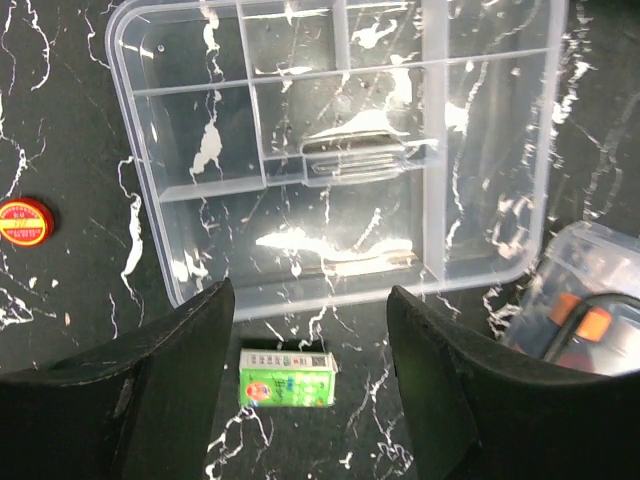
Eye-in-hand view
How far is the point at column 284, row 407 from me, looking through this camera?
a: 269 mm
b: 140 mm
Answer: a
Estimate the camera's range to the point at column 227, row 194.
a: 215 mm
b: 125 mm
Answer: a
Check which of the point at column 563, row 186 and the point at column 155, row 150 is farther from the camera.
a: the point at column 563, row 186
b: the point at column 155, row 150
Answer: a
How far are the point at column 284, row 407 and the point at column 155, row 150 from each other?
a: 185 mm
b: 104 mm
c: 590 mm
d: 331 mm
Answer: a
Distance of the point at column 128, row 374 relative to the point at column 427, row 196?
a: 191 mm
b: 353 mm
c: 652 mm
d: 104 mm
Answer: a
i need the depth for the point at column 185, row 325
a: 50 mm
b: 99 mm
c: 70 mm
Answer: b
